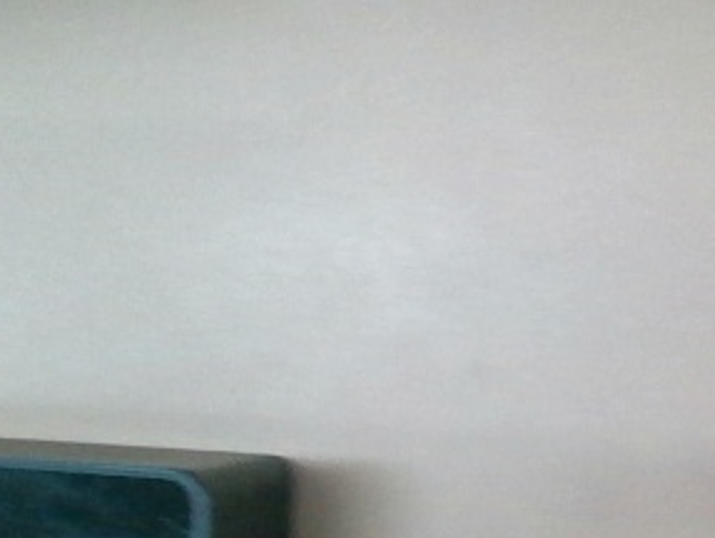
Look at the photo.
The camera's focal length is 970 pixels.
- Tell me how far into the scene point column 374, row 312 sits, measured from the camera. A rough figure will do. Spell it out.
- Four hundred thirty-two millimetres.
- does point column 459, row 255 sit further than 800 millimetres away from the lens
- No.
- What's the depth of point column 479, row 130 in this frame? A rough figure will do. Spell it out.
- Four hundred twenty-three millimetres.
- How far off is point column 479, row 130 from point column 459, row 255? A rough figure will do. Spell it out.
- Fifty-five millimetres.
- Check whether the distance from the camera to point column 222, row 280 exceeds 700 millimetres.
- No.
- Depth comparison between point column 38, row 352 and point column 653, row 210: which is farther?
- Point column 38, row 352.
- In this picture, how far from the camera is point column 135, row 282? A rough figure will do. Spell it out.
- Four hundred seventy-two millimetres.
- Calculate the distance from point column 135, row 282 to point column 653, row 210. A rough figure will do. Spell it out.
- Two hundred forty millimetres.
